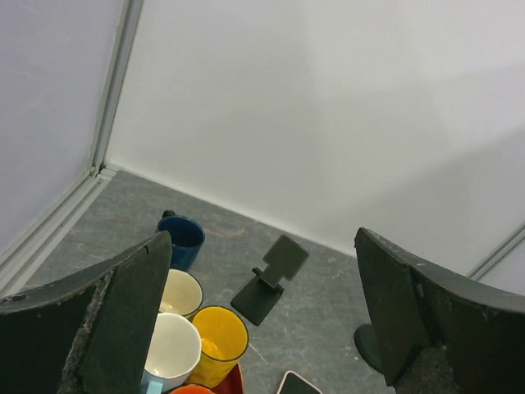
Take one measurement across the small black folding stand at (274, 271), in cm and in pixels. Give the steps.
Real span ~ 16.8 cm
Opposite edges: (244, 315), (295, 242)
Span in pixels = sqrt((295 - 244)**2 + (315 - 242)**2) = 89 px
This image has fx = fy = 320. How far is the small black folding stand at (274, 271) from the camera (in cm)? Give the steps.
Distance from the camera = focal length * real span / span in pixels = 320 * 16.8 / 89 = 60.4 cm
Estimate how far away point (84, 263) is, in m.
0.545
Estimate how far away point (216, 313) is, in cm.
48.5
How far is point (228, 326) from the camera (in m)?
0.492
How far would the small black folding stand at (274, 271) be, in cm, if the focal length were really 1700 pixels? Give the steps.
Distance from the camera = focal length * real span / span in pixels = 1700 * 16.8 / 89 = 320.9 cm
